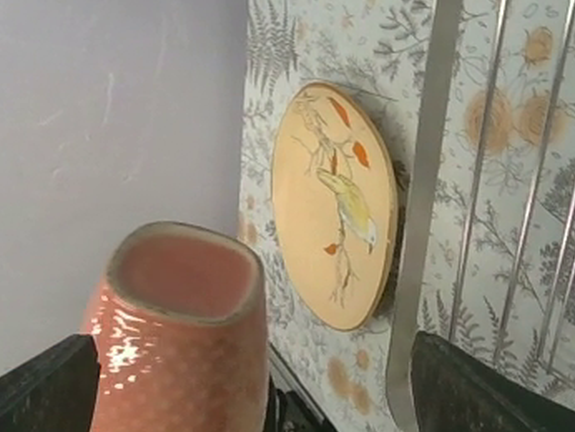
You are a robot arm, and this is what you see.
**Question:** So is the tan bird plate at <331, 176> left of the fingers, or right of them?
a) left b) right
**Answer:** b

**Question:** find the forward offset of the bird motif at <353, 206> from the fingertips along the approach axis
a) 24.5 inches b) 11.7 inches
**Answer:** b

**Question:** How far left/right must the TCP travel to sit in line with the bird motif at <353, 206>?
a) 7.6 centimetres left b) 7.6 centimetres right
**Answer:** b

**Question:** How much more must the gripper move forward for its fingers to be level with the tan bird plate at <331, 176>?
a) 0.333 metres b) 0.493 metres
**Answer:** a

